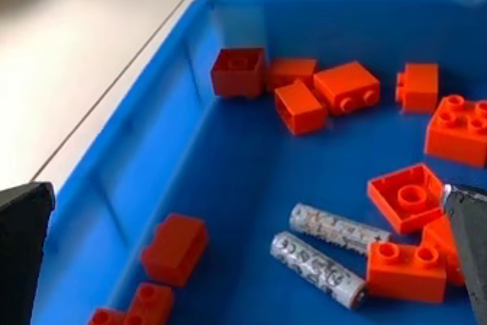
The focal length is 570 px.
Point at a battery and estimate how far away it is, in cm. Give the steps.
Position in the image: (318, 269)
Opposite edges: (274, 240), (361, 298)
Span in the image = √((361 − 274)² + (298 − 240)²) = 105 px
True span ≈ 4.7 cm
Distance = focal length × true span / span in the image = 570 × 4.7 / 105 = 25.5 cm
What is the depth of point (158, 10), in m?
0.507
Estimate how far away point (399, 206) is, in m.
0.264
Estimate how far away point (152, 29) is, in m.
0.477
